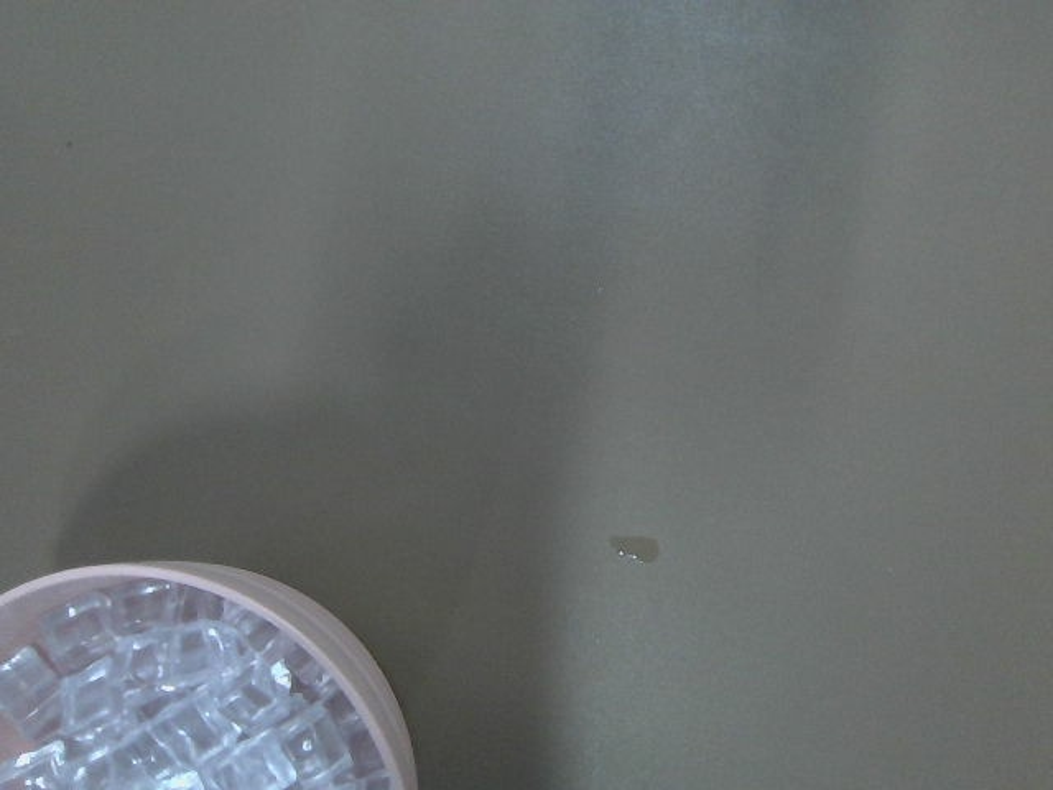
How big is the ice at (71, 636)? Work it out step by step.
Physical size ≈ 2.7 cm
Opposite edges: (47, 649), (109, 618)
Size in pixels = √((109 - 47)² + (649 - 618)²) = 69 px
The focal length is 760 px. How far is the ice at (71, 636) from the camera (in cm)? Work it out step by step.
Distance = focal length × physical size / size in pixels = 760 × 2.7 / 69 = 29.7 cm
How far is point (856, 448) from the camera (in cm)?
33.6
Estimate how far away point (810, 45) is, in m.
0.33
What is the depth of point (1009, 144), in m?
0.33
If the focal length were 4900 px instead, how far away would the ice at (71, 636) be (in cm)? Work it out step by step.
Distance = focal length × physical size / size in pixels = 4900 × 2.7 / 69 = 191.7 cm
